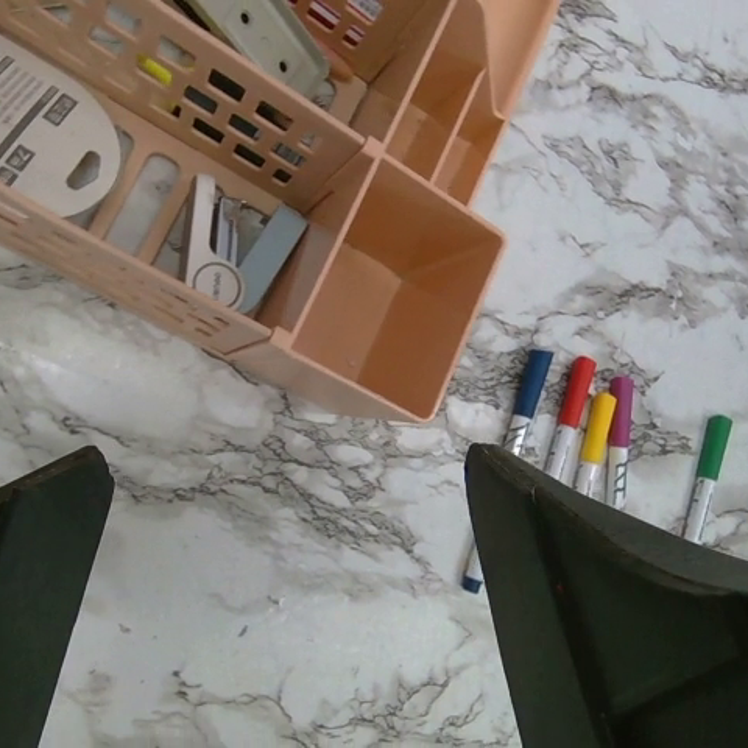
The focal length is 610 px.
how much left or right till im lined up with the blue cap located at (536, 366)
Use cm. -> right 13.1cm
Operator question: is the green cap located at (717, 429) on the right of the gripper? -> yes
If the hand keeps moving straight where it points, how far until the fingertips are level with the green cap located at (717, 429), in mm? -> 141mm
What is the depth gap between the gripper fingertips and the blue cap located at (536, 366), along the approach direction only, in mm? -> 142mm
